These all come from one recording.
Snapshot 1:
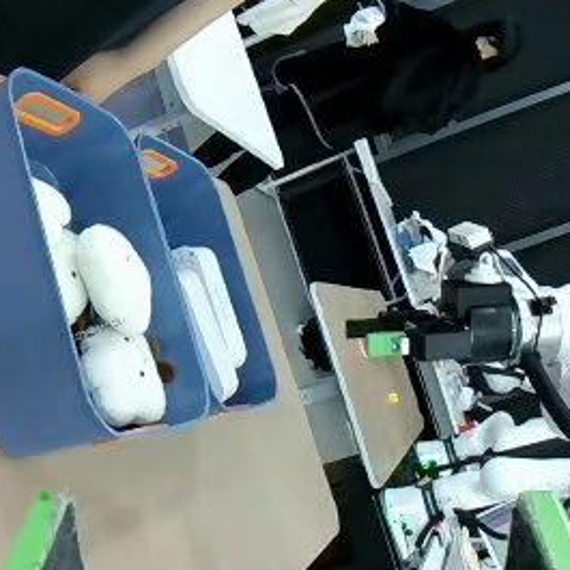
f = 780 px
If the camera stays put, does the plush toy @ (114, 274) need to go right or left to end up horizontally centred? right
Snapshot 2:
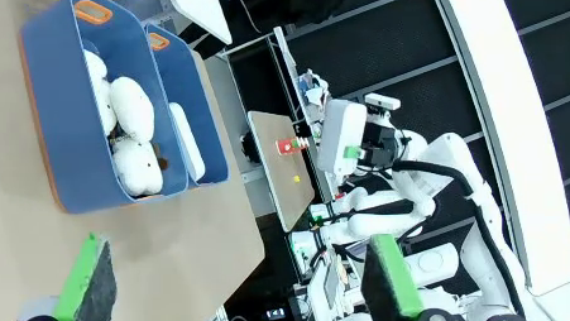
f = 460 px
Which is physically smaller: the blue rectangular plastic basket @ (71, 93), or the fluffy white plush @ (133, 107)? fluffy white plush
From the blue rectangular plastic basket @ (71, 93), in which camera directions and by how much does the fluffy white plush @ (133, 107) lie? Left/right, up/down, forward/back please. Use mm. right: 52, down: 12, forward: 106
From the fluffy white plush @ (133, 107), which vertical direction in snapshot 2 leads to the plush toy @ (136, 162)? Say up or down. down
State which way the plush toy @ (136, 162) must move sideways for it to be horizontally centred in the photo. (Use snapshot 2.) right
